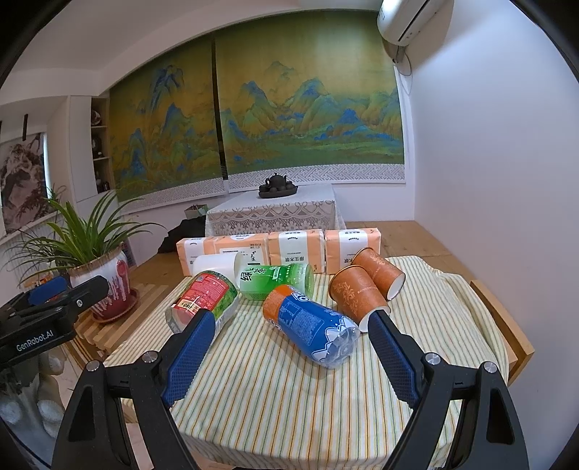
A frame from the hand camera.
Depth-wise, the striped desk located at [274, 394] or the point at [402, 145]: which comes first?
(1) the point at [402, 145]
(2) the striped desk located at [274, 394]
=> 2
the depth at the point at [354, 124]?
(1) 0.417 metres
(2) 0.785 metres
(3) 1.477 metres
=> 3
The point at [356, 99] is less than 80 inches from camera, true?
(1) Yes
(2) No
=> 1
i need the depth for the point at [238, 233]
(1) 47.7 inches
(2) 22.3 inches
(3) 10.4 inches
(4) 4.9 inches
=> 1
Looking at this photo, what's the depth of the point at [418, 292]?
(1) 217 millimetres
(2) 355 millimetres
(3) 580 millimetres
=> 2
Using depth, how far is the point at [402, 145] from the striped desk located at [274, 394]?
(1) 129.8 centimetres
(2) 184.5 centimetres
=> 2
